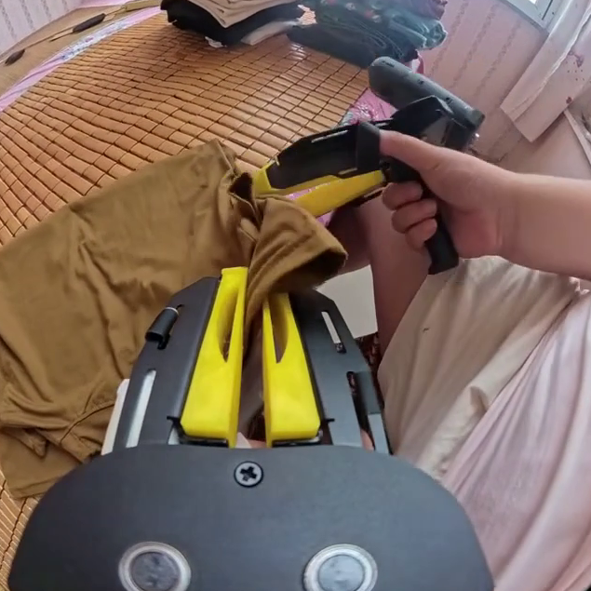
How distant is the spot at pixel 405,262 from the spot at pixel 221,288?
1. 10.1 inches
2. 6.6 inches
1
Which one is closer up, the spot at pixel 261,468 or the spot at pixel 309,319?
1. the spot at pixel 261,468
2. the spot at pixel 309,319
1
Is the distance from the camera to the spot at pixel 58,230 greater than the distance to the spot at pixel 221,288?
1. No
2. Yes
2
From the camera, how far is the spot at pixel 58,330?
1. 16.8 inches
2. 30.6 inches
3. 9.2 inches
4. 5.0 inches
3
How much further from the lens than the spot at pixel 405,262 is the spot at pixel 278,97?
1. 4.4 inches
2. 6.8 inches
1
